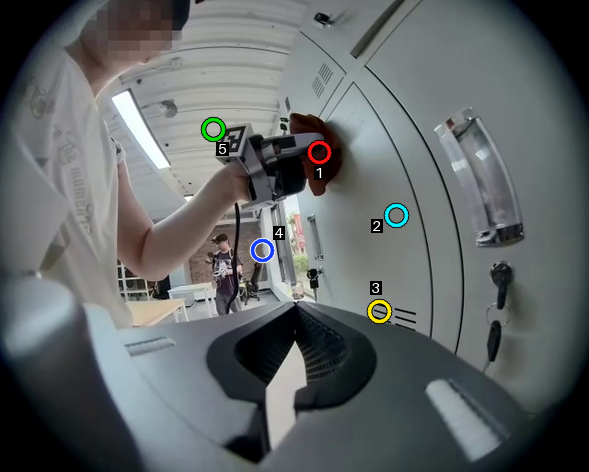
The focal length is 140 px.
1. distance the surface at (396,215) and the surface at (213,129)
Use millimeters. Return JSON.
{"estimate_mm": 2243}
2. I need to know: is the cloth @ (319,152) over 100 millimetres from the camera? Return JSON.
{"estimate": true}
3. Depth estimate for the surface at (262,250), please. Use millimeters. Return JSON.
{"estimate_mm": 3588}
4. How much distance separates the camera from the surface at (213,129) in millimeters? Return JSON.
{"estimate_mm": 1441}
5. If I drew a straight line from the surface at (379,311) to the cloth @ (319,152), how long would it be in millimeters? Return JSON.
{"estimate_mm": 252}
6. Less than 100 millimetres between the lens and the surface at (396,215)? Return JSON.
{"estimate": false}
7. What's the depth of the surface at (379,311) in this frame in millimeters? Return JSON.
{"estimate_mm": 160}
